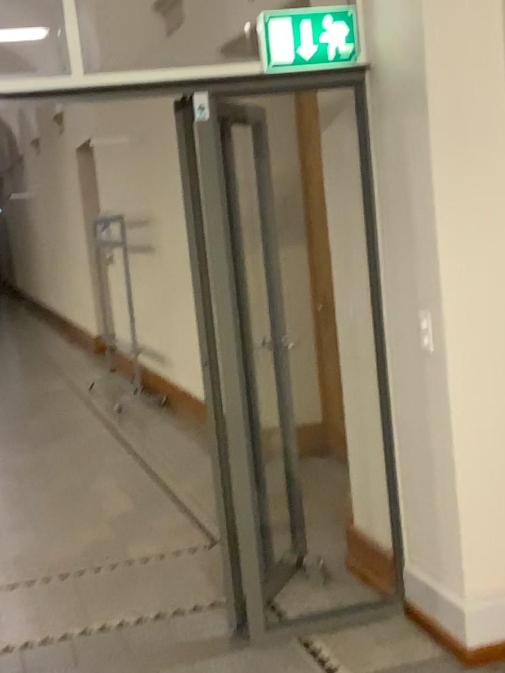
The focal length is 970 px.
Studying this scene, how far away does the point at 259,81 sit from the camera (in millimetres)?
3515

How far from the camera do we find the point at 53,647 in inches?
151

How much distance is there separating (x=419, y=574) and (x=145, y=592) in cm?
125

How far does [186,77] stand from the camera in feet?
11.2

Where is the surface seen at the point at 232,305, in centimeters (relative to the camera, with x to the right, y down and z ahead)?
(-8, -12, 382)

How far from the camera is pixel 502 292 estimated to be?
3.38 m

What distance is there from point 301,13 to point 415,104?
73 centimetres

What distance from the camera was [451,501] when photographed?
138 inches

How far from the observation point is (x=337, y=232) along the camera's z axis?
4.06m

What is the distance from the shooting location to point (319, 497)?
497 centimetres

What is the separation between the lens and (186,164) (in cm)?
358

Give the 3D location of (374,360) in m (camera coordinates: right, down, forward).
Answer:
(0.50, 0.10, 3.99)

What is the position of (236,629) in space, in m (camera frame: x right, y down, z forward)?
(-0.06, 1.17, 3.87)

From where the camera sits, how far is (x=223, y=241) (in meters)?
3.68
